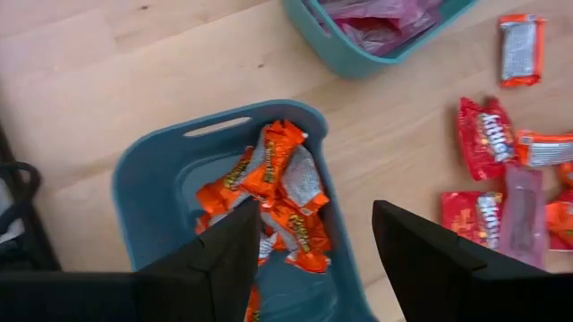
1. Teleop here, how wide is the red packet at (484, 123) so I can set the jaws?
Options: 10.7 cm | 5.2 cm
5.2 cm
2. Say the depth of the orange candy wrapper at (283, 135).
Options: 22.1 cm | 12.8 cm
22.1 cm
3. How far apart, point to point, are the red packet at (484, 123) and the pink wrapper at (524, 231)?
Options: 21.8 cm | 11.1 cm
11.1 cm
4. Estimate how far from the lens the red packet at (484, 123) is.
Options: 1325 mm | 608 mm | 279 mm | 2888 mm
279 mm
